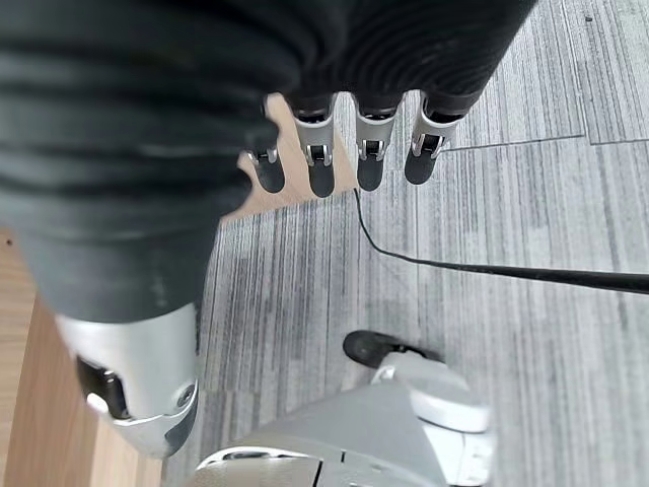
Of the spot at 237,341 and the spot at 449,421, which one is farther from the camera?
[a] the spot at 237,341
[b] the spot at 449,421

[a] the spot at 237,341

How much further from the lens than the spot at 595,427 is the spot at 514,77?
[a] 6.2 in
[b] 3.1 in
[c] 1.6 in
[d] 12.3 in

[a] 6.2 in

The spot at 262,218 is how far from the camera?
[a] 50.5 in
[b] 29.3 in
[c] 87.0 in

[b] 29.3 in

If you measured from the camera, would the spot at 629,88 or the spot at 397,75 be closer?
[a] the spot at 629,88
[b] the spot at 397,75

[b] the spot at 397,75

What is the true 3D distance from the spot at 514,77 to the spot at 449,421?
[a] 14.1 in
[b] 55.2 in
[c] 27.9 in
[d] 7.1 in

[c] 27.9 in

